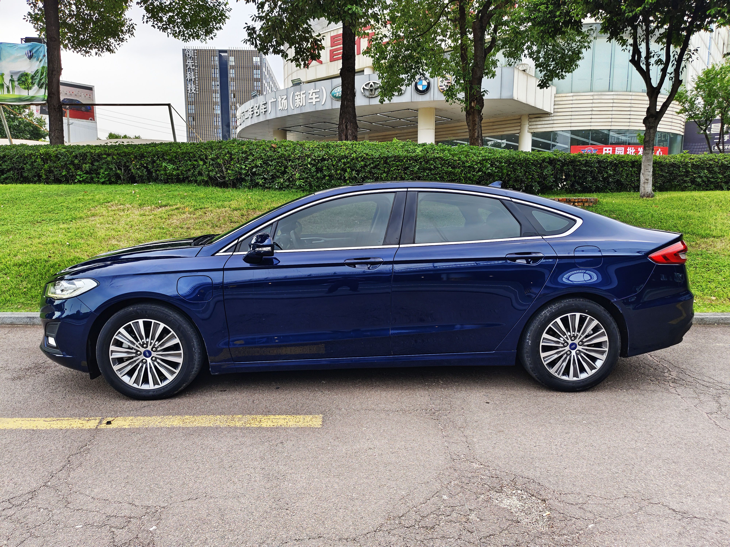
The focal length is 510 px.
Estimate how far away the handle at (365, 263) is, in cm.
329.0
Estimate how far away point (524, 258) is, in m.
3.308
